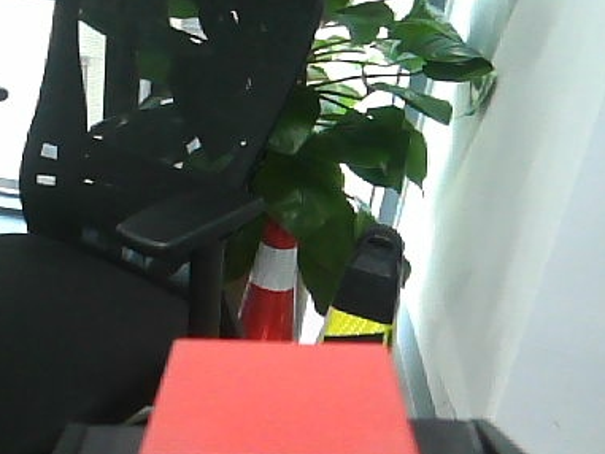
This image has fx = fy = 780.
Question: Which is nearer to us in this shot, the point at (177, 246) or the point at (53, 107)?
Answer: point at (177, 246)

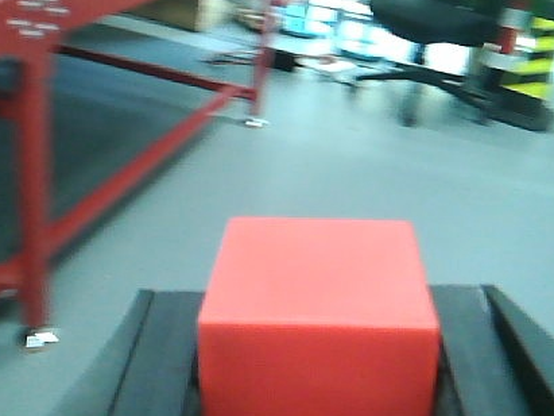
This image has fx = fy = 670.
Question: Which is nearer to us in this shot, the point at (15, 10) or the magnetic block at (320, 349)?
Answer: magnetic block at (320, 349)

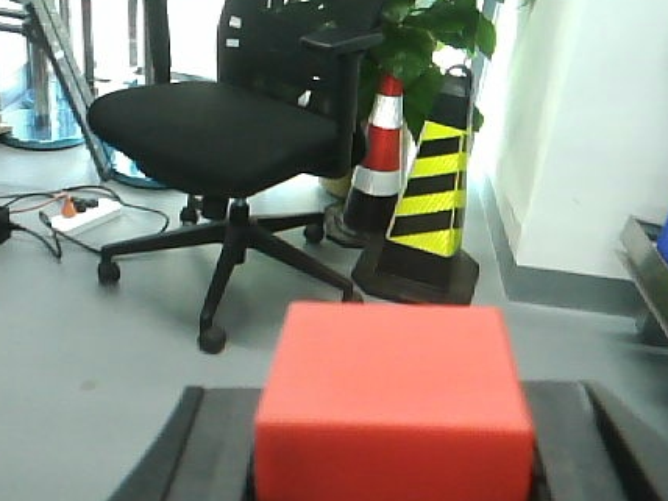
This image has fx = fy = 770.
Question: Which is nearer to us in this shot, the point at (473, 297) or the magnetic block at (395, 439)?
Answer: magnetic block at (395, 439)

